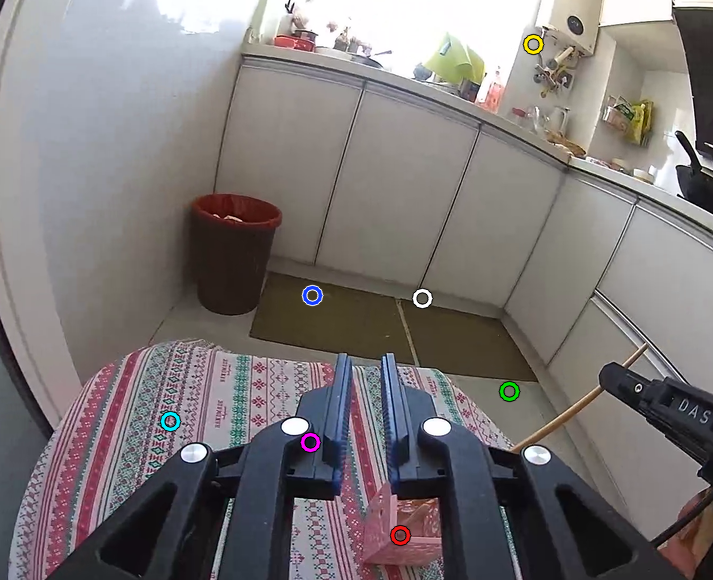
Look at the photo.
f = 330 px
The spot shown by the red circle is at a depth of 193 mm.
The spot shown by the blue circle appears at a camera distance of 1125 mm.
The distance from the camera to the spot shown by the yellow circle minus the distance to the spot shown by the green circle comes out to 185 mm.
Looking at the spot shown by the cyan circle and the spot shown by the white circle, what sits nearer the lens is the spot shown by the cyan circle.
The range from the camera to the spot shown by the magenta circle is 75 mm.
